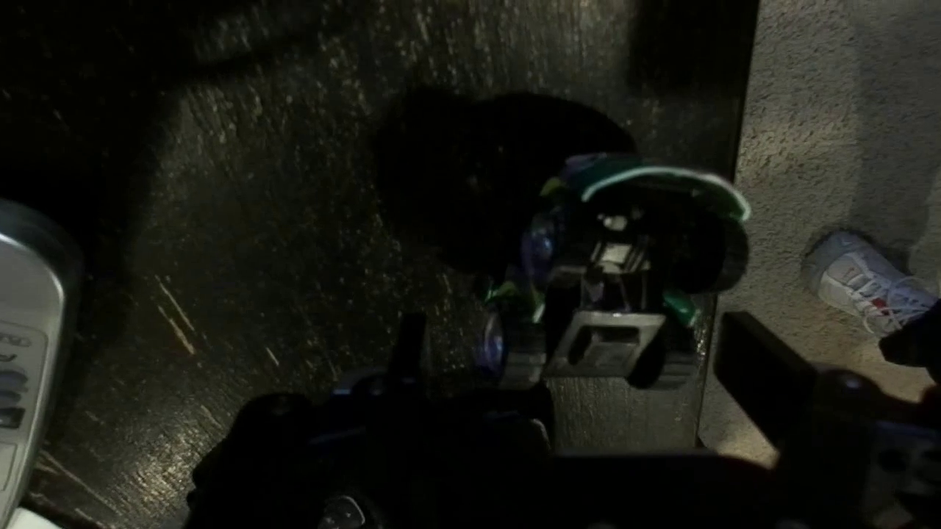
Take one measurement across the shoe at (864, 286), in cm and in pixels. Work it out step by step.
Actual size: about 9.2 cm
Edges: (845, 311), (886, 259)
Size in pixels = sqrt((886 - 845)^2 + (311 - 259)^2) = 66 px
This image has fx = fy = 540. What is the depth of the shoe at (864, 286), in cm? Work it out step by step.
Distance from the camera = focal length * actual size / size in pixels = 540 * 9.2 / 66 = 75.3 cm
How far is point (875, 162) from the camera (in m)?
0.730
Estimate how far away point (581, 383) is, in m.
0.239
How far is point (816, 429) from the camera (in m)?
0.093
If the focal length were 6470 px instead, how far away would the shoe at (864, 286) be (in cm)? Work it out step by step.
Distance from the camera = focal length * actual size / size in pixels = 6470 * 9.2 / 66 = 901.9 cm
